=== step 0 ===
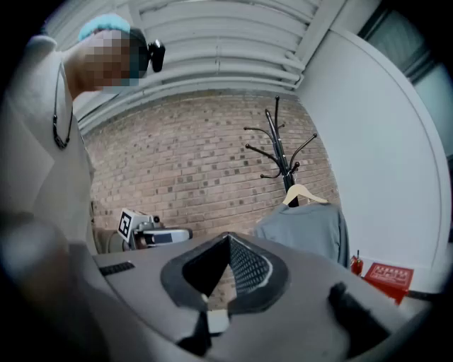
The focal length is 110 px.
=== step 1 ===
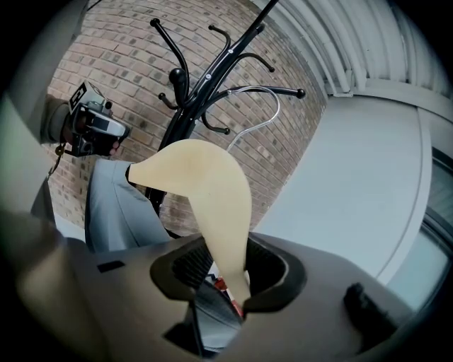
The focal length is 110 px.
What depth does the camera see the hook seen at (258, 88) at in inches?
6.7 inches

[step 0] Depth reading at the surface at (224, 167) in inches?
34.3 inches

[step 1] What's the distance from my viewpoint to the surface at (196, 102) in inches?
7.7 inches

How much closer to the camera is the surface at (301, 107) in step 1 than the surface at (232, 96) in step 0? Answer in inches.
14.0 inches

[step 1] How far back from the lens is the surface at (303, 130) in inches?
33.0 inches

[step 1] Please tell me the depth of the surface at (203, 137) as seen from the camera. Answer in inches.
22.0 inches

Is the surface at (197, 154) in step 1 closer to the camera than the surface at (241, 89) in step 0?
Yes

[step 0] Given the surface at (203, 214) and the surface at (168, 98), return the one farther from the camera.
The surface at (168, 98)

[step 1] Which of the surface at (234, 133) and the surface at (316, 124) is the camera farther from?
The surface at (316, 124)

